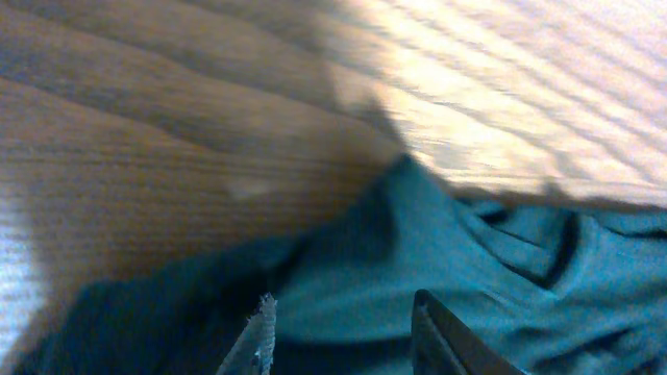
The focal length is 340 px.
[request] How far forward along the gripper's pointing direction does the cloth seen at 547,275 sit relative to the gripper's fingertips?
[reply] 7.1 cm
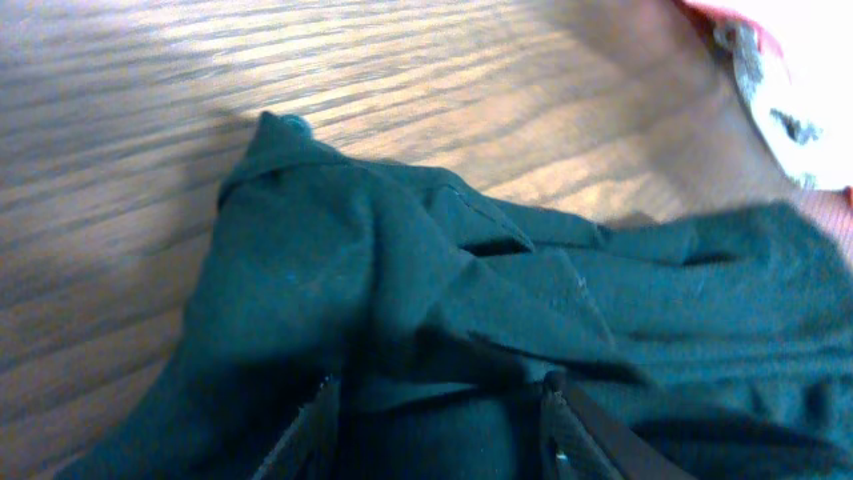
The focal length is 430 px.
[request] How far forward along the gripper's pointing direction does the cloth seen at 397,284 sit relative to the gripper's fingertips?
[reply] 3.1 cm
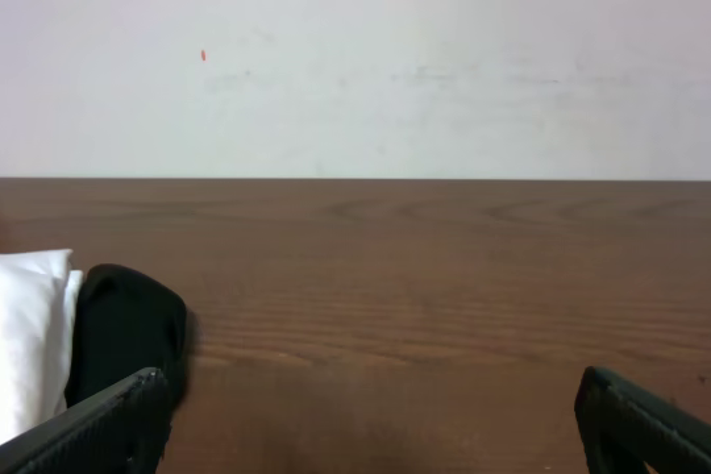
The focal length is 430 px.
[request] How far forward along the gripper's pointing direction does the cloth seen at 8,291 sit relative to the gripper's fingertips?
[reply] 14.5 cm
